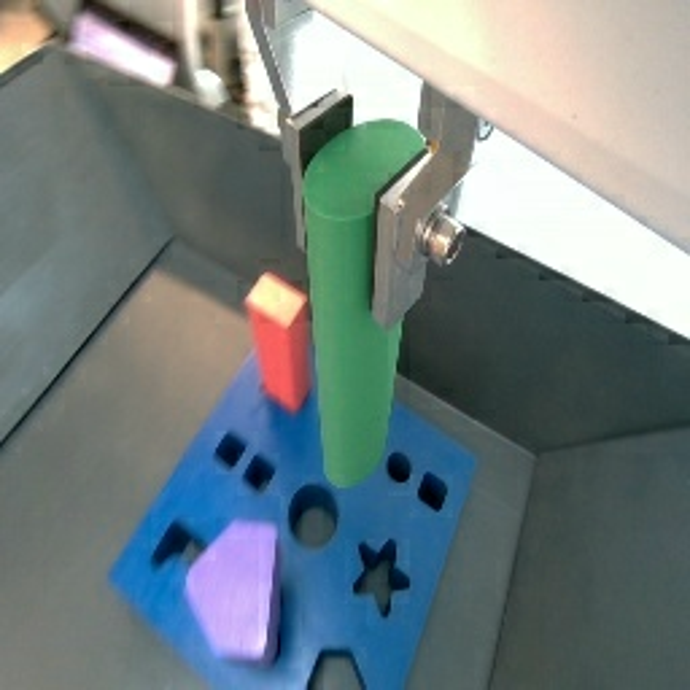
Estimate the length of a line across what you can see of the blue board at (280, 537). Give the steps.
Real size ≈ 23.8 cm
Edge pixels: (159, 497), (435, 588)
Size in pixels = √((435 - 159)² + (588 - 497)²) = 291 px
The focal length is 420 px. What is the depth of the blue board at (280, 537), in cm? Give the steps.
Distance from the camera = focal length · real size / size in pixels = 420 · 23.8 / 291 = 34.4 cm
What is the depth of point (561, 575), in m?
0.35
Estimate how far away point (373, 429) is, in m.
0.20
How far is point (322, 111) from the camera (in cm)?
13.1
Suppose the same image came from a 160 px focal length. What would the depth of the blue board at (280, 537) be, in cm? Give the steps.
Distance from the camera = focal length · real size / size in pixels = 160 · 23.8 / 291 = 13.1 cm
